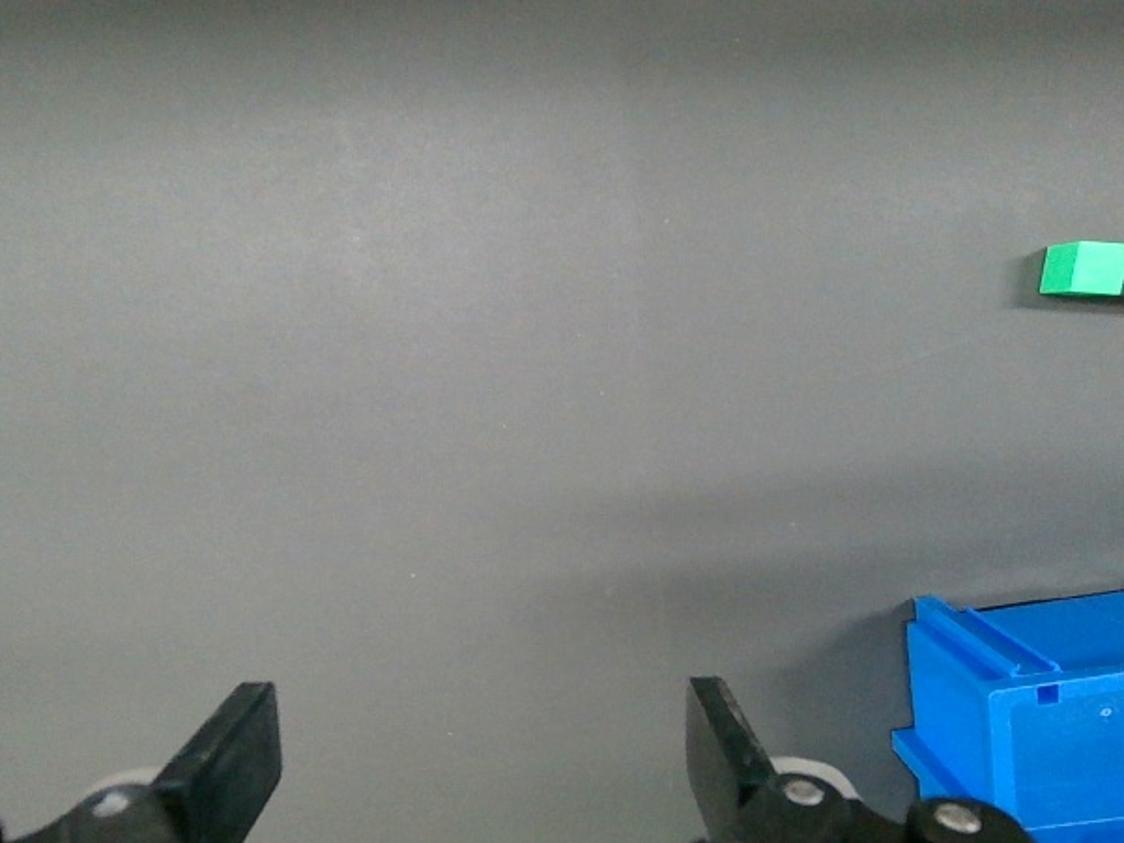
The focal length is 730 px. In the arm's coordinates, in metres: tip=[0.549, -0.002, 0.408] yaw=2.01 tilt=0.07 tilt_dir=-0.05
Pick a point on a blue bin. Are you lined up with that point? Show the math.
Blue bin: at (1018, 686)
Spot straight below the gripper: (534, 459)
Error right in the image ≈ 0.300 m
Error up in the image ≈ -0.126 m
Image right, in the arm's axes = (cos(yaw), sin(yaw)) = (cos(2.01), sin(2.01)) = (-0.425, 0.905)
Image up, in the arm's axes = (-sin(yaw), cos(yaw)) = (-0.905, -0.425)
Move = error right · image right + error up · image up = 0.300 · (-0.425, 0.905) + (-0.126) · (-0.905, -0.425) = (-0.013, 0.325) m
Target = tip + move = (0.549, -0.002) + (-0.013, 0.325) = (0.536, 0.323) m
Distance to move = √((-0.013)² + 0.325²) = 0.325 m
Lined up (within 0.02 m)? 0.325 ≥ 0.02, so no
